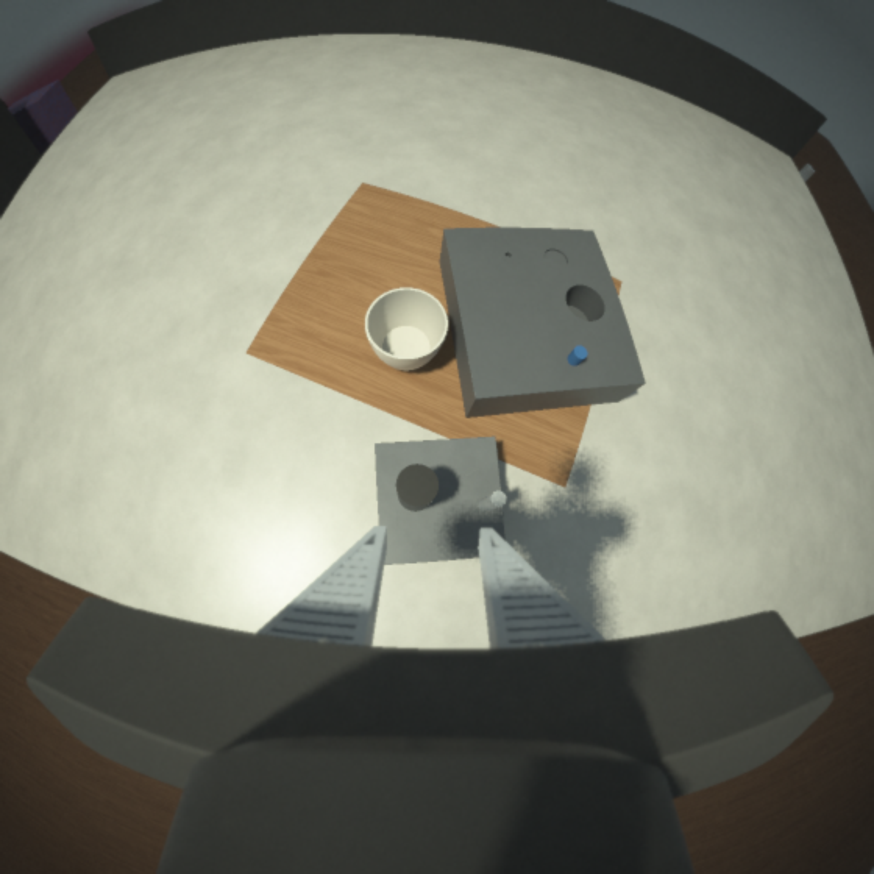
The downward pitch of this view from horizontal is 76 deg.
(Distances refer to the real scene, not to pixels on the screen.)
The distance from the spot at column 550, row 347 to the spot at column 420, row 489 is 195 mm.
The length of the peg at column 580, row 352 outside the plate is 18 mm.
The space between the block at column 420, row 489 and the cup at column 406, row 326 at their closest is 75 mm.
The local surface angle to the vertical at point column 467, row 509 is 90 deg.
